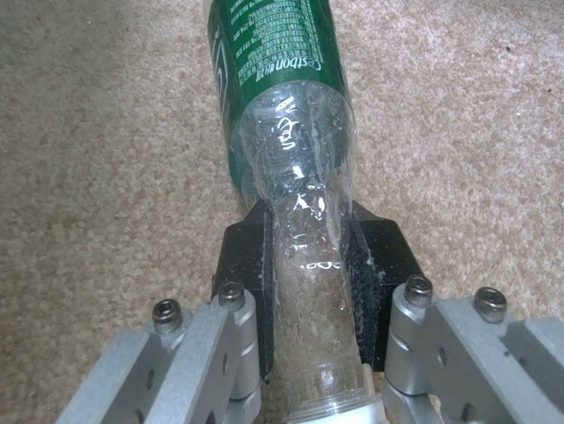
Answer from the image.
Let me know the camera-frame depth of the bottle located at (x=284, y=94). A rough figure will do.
Around 12 centimeters
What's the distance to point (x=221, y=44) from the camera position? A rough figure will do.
Around 13 centimeters
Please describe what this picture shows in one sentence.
A gripper with black pads and grey metal linkages is positioned around a clear plastic bottle with a green label, above a beige, carpet-like surface.
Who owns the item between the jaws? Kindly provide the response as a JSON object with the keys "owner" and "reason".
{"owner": null, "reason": "The owner cannot be determined from the photo."}
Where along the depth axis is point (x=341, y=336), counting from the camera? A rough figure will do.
Around 10 centimeters
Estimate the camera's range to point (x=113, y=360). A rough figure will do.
Around 7 centimeters
